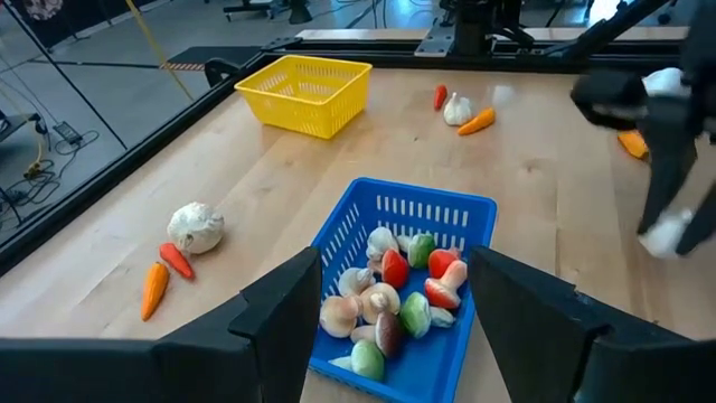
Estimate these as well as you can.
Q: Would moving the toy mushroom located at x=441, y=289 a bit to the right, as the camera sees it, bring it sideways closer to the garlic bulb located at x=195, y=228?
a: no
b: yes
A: a
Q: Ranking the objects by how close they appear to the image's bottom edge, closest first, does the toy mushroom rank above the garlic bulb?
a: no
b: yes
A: b
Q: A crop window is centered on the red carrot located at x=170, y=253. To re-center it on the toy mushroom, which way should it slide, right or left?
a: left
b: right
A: b
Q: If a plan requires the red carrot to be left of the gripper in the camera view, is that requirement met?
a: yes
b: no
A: a
